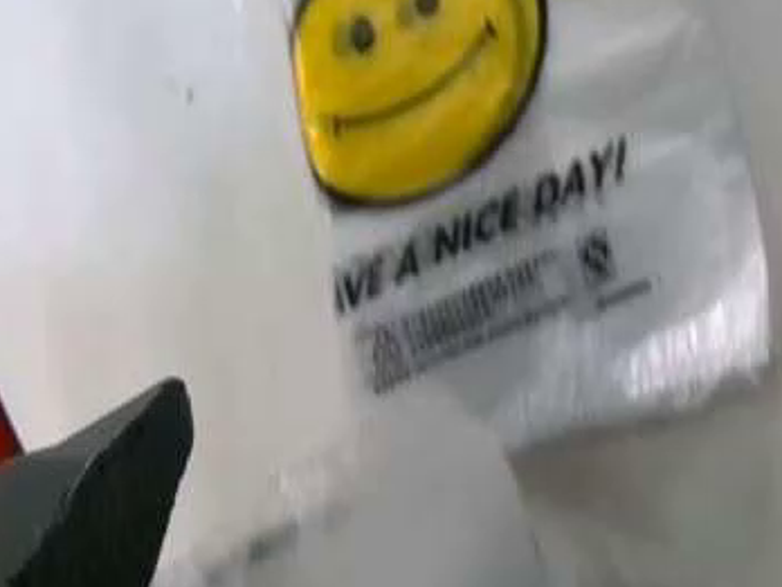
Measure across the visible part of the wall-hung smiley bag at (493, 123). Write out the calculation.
True span ≈ 22.5 cm
Opposite edges: (310, 161), (720, 76)
Span in the image = √((720 - 310)² + (161 - 76)²) = 419 px
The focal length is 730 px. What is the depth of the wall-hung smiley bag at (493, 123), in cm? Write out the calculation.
Depth = focal length × true span / span in the image = 730 × 22.5 / 419 = 39.2 cm
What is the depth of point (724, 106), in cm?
35.8
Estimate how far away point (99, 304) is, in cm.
75.1
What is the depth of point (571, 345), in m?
0.417
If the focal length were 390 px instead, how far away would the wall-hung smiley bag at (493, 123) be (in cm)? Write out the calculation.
Depth = focal length × true span / span in the image = 390 × 22.5 / 419 = 20.9 cm
